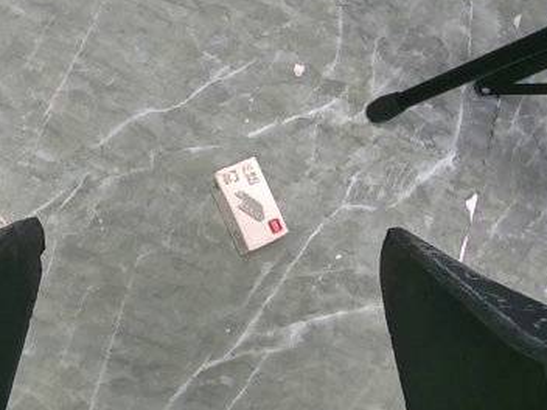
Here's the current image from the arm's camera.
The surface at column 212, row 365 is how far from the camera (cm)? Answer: ~36.6 cm
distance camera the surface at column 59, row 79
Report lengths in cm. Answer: ~35.2 cm
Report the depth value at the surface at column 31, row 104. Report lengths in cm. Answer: ~34.2 cm
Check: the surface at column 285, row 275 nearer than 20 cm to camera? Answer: no
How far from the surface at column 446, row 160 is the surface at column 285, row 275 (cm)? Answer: ~17.6 cm
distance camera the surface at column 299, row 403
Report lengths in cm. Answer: ~38.9 cm
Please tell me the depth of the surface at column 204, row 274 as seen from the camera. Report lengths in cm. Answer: ~37.4 cm
